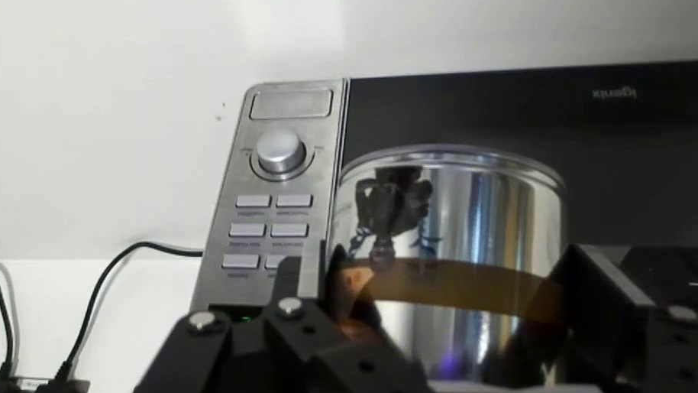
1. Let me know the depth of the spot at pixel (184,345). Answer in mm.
110 millimeters from the camera.
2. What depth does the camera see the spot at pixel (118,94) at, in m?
Around 0.437 meters.
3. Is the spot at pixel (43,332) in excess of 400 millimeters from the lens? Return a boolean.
True
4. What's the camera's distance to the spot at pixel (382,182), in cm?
15.5 centimeters from the camera.
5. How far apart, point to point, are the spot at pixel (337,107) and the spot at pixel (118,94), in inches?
It comes to 7.8 inches.
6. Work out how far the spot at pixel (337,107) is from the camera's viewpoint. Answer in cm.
The spot at pixel (337,107) sits about 37.6 centimeters away.
